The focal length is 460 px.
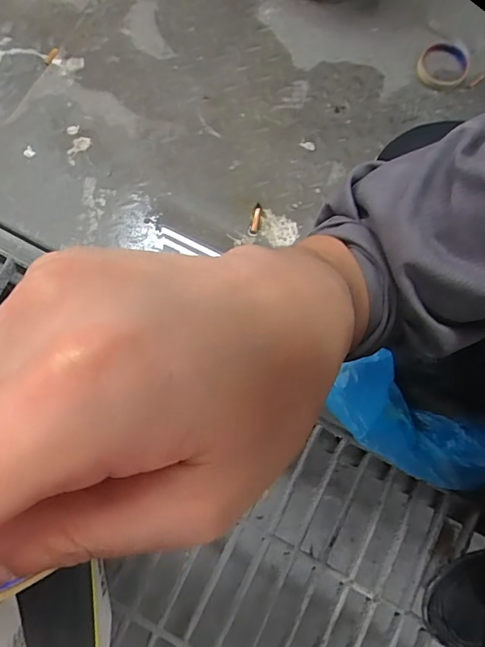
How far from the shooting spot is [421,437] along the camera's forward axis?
0.662m

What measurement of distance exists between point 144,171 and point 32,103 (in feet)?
0.749

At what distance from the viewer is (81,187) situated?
762 mm

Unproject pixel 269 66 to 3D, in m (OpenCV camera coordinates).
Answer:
(0.048, -0.451, 0.817)

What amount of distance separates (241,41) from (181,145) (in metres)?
0.226

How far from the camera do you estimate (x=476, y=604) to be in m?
0.579

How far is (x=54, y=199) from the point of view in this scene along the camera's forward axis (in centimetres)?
75.8

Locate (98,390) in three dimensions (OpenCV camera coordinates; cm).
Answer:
(-2.7, 1.3, 8.7)

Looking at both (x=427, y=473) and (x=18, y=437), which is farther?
(x=427, y=473)

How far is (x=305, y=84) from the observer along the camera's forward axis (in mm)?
813

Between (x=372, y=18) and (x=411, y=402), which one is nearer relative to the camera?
(x=411, y=402)

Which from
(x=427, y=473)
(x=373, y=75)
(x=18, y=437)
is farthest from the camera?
(x=373, y=75)

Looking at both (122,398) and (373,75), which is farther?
(373,75)

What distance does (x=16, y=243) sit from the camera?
757mm

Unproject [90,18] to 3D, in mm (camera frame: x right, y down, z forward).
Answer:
(-273, -546, 831)

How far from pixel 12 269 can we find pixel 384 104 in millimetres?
686

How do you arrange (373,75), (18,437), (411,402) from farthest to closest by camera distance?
(373,75) > (411,402) > (18,437)

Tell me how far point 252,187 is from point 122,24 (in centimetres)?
38.5

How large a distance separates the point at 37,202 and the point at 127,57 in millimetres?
306

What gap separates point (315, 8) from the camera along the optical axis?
82.4 cm

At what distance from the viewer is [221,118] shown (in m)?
0.797

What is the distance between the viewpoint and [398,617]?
2.139ft

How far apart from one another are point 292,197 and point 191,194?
166 mm
